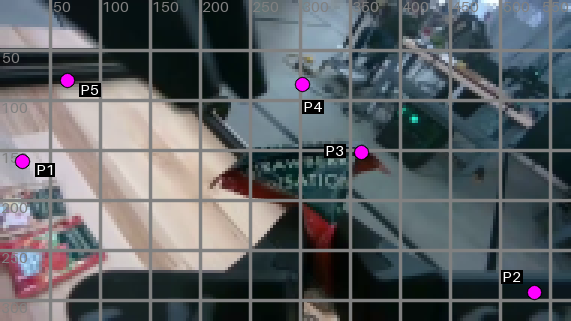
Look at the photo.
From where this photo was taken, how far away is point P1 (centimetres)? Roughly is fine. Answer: 35
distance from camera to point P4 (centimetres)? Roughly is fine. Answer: 299
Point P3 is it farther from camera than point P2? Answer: Yes
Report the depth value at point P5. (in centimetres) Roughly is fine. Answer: 48
